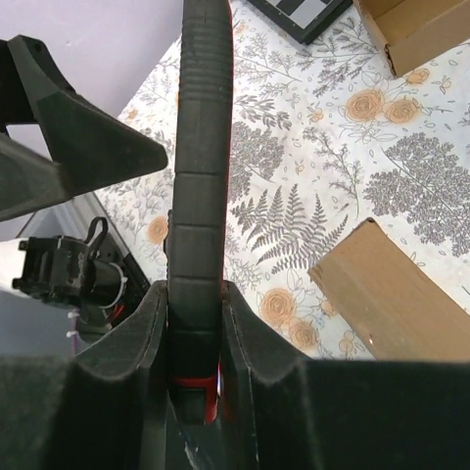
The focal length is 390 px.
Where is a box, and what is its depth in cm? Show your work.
Pixel: (401, 315)
Endpoints: (369, 348), (432, 282)
Span in pixels = sqrt((432 - 369)^2 + (348 - 282)^2) = 91 px
True span: about 5.9 cm
Distance = focal length * true span / span in pixels = 390 * 5.9 / 91 = 25.3 cm
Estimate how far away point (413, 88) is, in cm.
38.8
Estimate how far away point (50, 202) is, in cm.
13.3
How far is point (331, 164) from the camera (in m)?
0.418
